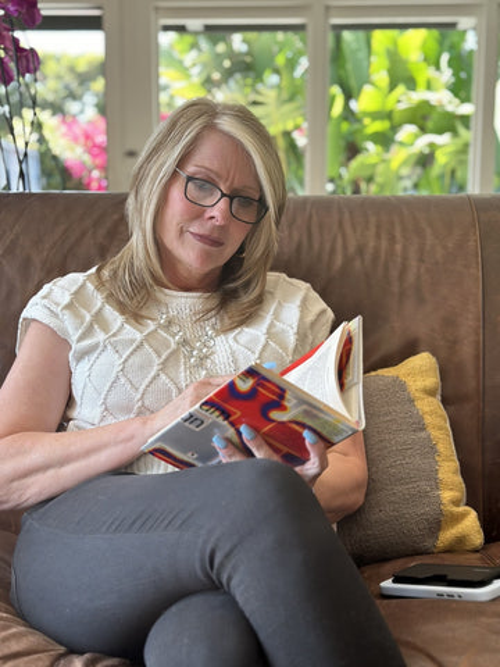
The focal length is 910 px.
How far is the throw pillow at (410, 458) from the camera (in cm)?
160.4
